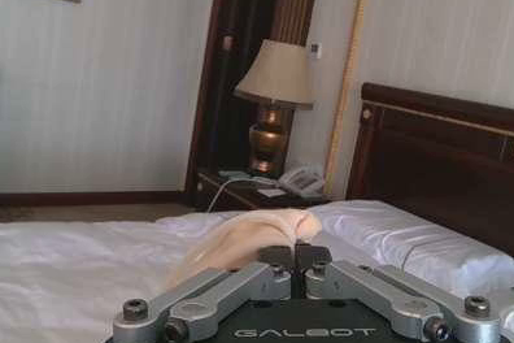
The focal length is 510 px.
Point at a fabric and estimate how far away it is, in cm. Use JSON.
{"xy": [454, 261], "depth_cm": 171.3}
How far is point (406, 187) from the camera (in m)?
2.27
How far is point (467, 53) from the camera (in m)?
2.11
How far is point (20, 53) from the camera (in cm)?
319.2
